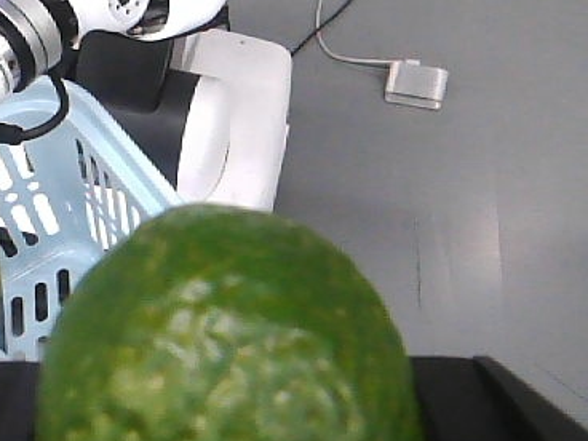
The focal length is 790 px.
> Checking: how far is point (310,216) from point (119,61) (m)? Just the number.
0.56
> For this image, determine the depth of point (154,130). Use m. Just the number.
1.00
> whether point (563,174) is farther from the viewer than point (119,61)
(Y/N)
Y
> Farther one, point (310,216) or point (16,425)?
point (310,216)
